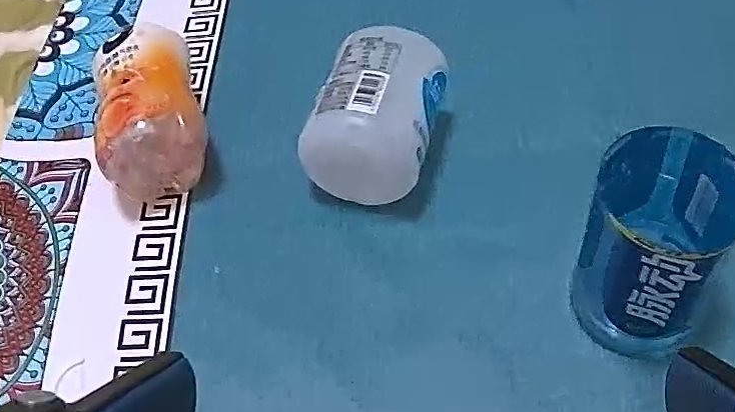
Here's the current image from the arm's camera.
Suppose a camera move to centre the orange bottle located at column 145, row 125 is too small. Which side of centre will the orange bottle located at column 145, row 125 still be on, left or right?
left
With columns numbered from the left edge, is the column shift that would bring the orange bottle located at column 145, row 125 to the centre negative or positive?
positive
